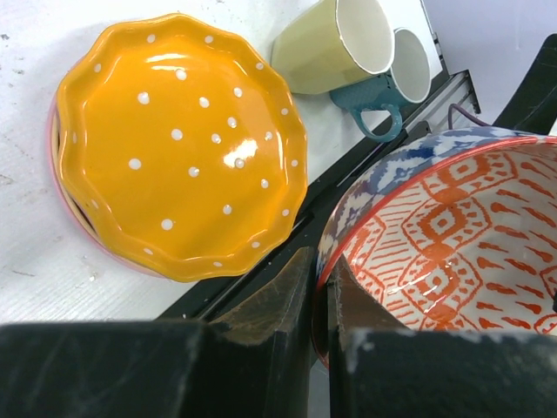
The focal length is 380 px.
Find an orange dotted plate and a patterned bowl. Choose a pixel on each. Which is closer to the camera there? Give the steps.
Orange dotted plate: pixel (182, 161), depth ≈ 28.2 cm
Patterned bowl: pixel (474, 215), depth ≈ 17.3 cm
Comparison: 17.3 < 28.2
Answer: patterned bowl
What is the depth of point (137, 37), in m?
0.25
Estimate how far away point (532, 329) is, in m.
0.16
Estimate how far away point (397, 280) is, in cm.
18.0
